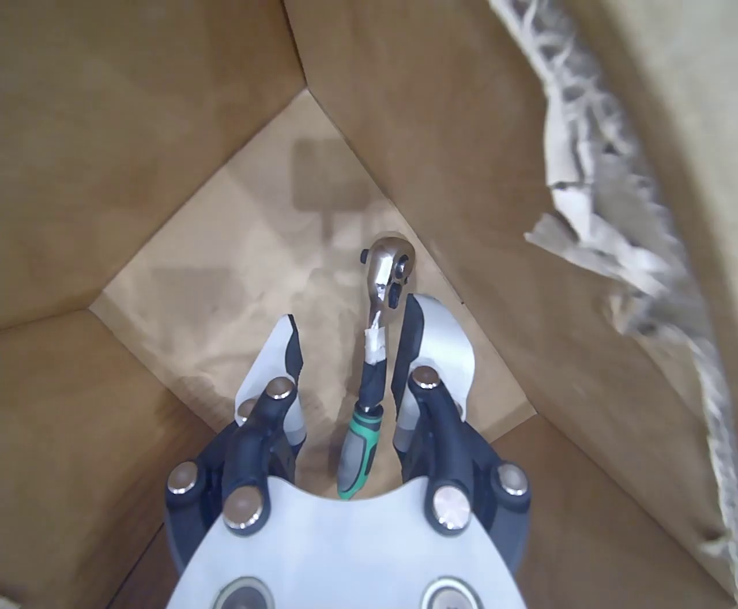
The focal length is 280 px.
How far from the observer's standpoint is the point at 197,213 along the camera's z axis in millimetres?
182

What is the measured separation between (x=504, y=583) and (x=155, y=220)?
0.228 metres

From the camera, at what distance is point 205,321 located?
0.201 meters

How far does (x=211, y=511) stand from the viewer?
0.072 meters

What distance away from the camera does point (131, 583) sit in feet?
0.412

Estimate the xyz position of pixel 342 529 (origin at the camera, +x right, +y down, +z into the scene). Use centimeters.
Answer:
(-0.4, 4.7, 6.0)

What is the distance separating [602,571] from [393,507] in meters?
0.170

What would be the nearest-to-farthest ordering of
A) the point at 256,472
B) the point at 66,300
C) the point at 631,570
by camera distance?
the point at 256,472 < the point at 631,570 < the point at 66,300

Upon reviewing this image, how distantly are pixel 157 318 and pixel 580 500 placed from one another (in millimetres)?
309

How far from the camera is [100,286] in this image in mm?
185

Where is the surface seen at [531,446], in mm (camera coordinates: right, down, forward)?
(131, 104, 212)

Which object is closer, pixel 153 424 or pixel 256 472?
pixel 256 472

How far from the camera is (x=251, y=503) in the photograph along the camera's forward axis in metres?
0.062

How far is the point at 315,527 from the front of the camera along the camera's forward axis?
2.38 inches

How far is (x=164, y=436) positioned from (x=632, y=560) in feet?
0.941

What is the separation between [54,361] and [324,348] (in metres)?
0.165

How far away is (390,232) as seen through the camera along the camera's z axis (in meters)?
0.191

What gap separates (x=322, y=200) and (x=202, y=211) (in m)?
0.080

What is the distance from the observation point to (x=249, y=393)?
0.093 m

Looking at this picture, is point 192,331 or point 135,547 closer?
point 135,547

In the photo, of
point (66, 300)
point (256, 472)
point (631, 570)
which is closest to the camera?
point (256, 472)

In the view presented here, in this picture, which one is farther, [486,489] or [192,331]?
[192,331]

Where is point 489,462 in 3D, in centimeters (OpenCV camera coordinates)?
(3.5, 4.1, 7.5)
